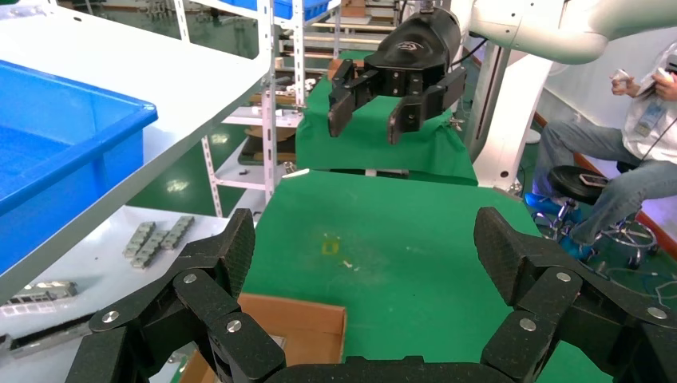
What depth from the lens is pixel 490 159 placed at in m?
1.73

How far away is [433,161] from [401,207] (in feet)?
1.80

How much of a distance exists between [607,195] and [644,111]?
394 mm

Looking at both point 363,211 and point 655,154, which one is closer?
point 363,211

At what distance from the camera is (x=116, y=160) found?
0.32 m

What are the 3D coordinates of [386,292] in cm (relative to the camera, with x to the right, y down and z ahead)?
(7.7, 15.7, 56.5)

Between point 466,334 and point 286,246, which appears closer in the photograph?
point 466,334

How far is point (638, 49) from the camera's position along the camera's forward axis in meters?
2.09

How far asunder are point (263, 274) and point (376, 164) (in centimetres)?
80.2

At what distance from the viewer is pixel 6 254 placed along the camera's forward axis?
0.23 metres

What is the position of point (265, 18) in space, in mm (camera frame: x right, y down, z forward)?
(-161, -386, 752)

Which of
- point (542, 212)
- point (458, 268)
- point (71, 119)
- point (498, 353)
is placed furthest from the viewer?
point (542, 212)

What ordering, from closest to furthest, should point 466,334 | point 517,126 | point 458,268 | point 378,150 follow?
1. point 466,334
2. point 458,268
3. point 378,150
4. point 517,126

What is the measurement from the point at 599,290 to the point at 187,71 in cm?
64.8

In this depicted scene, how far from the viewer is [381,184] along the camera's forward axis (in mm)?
833

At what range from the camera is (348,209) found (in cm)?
73.9

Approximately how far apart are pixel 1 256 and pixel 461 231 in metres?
0.67

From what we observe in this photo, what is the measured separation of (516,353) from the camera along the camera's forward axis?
0.249 ft

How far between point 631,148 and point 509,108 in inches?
23.19

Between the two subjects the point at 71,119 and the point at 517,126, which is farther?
the point at 517,126

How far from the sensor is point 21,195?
22.1cm

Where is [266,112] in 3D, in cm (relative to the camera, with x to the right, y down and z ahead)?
(-16.3, -18.5, 77.4)

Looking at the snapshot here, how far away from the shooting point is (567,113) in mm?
2699
